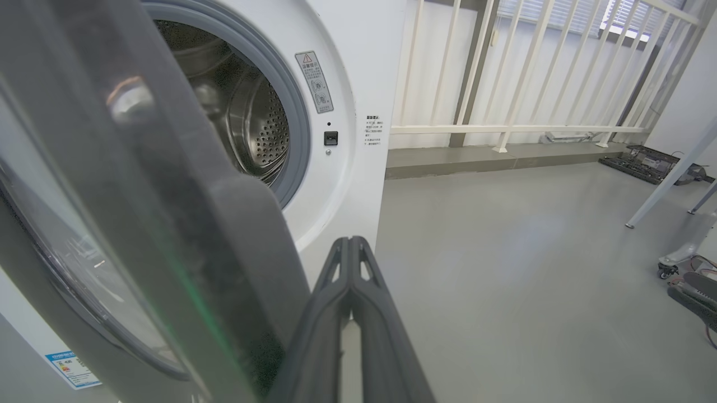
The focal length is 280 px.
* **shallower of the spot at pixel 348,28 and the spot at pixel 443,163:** spot at pixel 348,28
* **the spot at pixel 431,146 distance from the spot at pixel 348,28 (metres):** 1.5
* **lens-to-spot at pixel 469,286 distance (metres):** 0.8
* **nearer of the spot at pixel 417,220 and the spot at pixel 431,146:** spot at pixel 417,220
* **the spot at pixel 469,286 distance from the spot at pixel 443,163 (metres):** 0.9
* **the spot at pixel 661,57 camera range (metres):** 1.7
